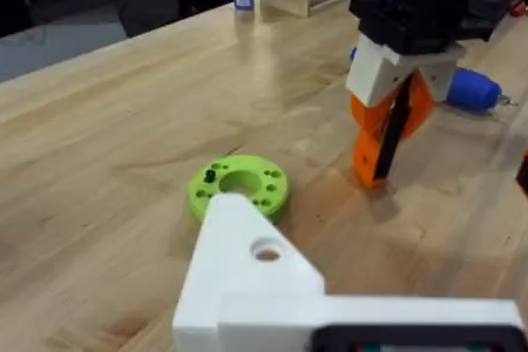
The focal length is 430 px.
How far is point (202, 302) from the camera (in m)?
0.097
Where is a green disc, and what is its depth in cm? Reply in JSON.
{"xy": [246, 175], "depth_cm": 40.5}
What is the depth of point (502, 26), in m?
0.795
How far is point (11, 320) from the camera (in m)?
0.295
